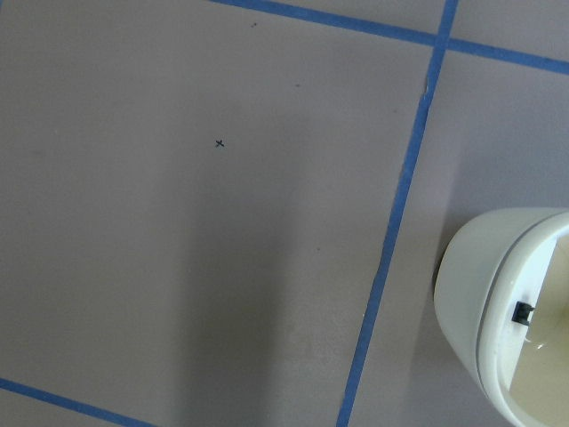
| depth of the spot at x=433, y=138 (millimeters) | 353 |
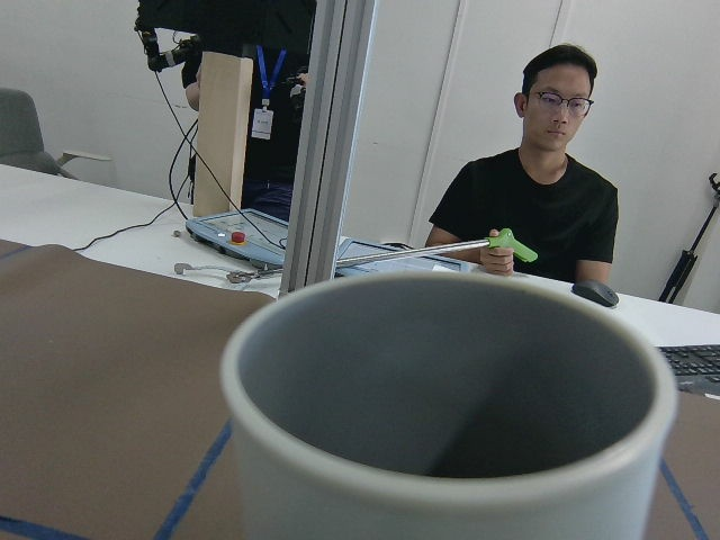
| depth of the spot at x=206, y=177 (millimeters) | 1268 |
